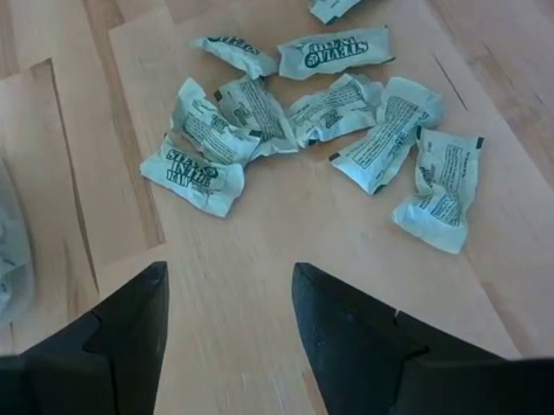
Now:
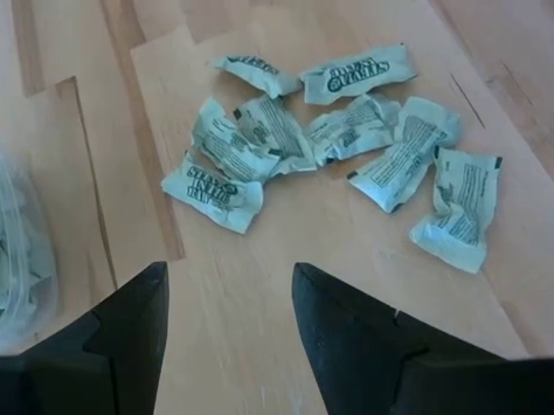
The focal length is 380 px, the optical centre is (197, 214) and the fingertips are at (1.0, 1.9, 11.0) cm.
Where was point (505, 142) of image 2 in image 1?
[486, 122]
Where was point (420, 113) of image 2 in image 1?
[402, 94]
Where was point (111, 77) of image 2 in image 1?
[88, 59]
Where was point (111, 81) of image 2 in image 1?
[88, 63]
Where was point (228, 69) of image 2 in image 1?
[208, 49]
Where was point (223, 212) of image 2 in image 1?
[204, 195]
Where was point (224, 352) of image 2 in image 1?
[205, 340]
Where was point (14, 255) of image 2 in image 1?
out of view
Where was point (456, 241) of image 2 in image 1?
[438, 222]
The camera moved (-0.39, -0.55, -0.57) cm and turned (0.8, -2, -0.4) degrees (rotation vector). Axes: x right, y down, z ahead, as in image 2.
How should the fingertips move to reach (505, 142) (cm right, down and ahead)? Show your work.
Same point in image 1: (486, 122)
Lens distortion: small
With the camera's turn undone = (486, 122) rotated by (-0.8, 2, 0.4) degrees = (507, 127)
Parallax in y = 127 - 142 = -15 px
Pixels from centre = 127 - 214 = -87 px
Depth = (focal length * move down - pixels from centre * move ahead) / parallax = (380 * (-0.55) - (-87) * (-0.57)) / (-15) = (-209 - 49.59) / (-15) = -258.59 / (-15) = 17.2 cm
Right of the camera: about 14.1 cm
Down from the camera: about -3.3 cm
Offset = (right, down, depth) - fingertips = (14.1, -3.3, 17.2) - (1.0, 1.9, 11.0) = (13.1, -5.2, 6.2) cm
Would closing now pinch that exact spot? no
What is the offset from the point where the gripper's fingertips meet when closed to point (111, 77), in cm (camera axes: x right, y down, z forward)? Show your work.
Same point in image 1: (88, 59)
Lens distortion: small
With the camera's turn undone = (88, 59) rotated by (-0.8, 2, 0.4) degrees = (104, 66)
Parallax in y = 66 - 77 = -11 px
Pixels from centre = 66 - 214 = -148 px
Depth = (focal length * move down - pixels from centre * move ahead) / parallax = (380 * (-0.55) - (-148) * (-0.57)) / (-11) = (-209 - 84.36) / (-11) = -293.36 / (-11) = 26.7 cm
Right of the camera = (x - centre x) * depth / focal length = (111 - 197) * 26.7 / 380 = -6.0 cm
Down from the camera = (y - centre y) * depth / focal length = (77 - 214) * 26.7 / 380 = -9.6 cm
Offset = (right, down, depth) - fingertips = (-6.0, -9.6, 26.7) - (1.0, 1.9, 11.0) = (-7.0, -11.5, 15.7) cm
Would closing now pinch that exact spot? no
